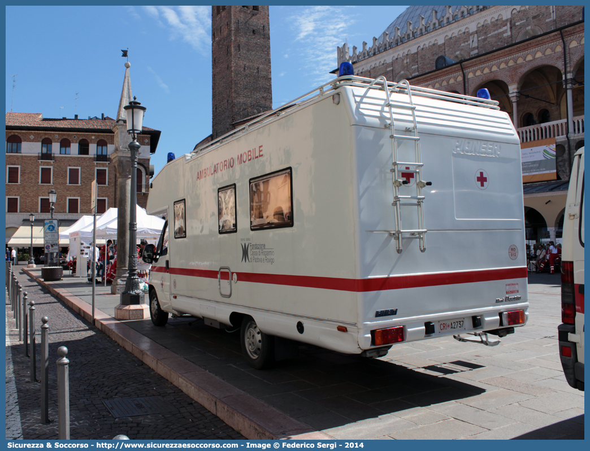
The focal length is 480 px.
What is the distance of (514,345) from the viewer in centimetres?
695

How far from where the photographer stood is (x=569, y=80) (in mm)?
23844

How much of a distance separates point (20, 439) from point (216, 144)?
14.2ft

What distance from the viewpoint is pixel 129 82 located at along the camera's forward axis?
1684 centimetres

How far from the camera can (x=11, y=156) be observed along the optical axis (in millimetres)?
50281

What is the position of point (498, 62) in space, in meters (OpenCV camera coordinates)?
(11.56, -9.25, 27.19)

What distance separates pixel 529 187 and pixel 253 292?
2271 cm

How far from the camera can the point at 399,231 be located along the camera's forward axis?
4.53 metres

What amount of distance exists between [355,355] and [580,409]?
9.38 ft

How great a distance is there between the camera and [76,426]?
4.48m

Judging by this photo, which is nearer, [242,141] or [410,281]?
[410,281]

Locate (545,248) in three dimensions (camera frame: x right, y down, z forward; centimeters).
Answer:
(1180, 111, 2261)

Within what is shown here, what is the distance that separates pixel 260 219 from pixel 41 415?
9.97ft

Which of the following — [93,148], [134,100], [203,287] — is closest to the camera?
[203,287]

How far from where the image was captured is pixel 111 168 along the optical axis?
174 feet

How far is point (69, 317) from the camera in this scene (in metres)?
11.4

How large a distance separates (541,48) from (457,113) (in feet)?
79.6

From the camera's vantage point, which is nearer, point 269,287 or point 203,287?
point 269,287

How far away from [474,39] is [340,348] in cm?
3440

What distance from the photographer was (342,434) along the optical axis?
3930mm

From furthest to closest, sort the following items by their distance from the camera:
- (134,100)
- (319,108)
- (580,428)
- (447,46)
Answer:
1. (447,46)
2. (134,100)
3. (319,108)
4. (580,428)

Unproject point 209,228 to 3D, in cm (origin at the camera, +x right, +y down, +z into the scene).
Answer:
(-127, 4, 712)

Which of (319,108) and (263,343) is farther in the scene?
(263,343)
